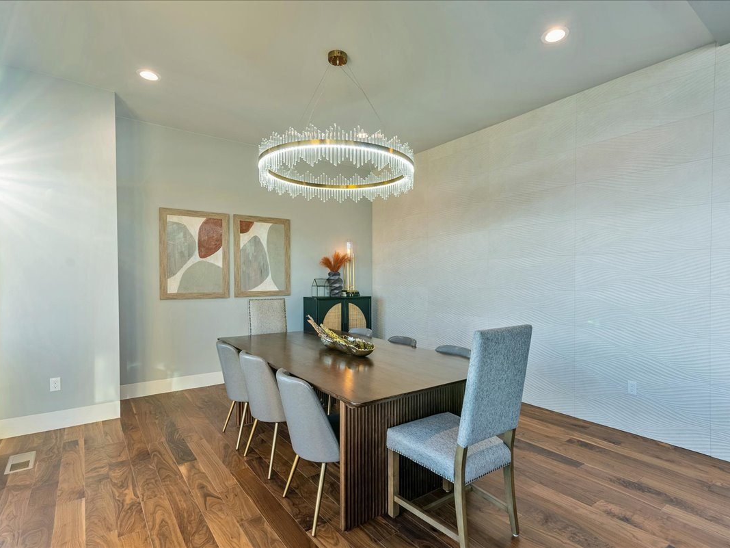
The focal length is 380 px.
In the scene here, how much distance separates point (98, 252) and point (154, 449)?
5.82 ft

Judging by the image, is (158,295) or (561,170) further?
(158,295)

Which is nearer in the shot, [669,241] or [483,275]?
[669,241]

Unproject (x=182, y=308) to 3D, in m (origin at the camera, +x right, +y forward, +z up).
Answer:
(-2.05, 4.35, -0.38)

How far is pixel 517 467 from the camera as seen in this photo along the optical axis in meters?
2.51

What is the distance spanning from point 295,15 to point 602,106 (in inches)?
104

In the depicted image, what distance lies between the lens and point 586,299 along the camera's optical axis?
3344 mm

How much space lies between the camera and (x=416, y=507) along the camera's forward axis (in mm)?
1903

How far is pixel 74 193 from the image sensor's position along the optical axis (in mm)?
3302

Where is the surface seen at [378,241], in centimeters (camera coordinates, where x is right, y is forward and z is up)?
(21, 585, 49)

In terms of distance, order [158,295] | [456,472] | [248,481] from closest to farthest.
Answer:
[456,472]
[248,481]
[158,295]

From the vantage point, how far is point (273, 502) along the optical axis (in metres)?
2.15

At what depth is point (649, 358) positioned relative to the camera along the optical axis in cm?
296

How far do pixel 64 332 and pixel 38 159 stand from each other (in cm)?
143

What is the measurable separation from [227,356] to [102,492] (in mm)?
998

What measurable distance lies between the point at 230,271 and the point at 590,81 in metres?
4.15

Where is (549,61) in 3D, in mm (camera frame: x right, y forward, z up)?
(1419, 2881, 1629)

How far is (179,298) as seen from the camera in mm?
4314

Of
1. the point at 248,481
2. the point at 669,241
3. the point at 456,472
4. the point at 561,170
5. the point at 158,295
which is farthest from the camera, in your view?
the point at 158,295

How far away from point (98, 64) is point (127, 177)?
4.22 feet

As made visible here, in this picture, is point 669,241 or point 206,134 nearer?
point 669,241

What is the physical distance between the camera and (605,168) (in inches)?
127

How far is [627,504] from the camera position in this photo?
2.08 metres
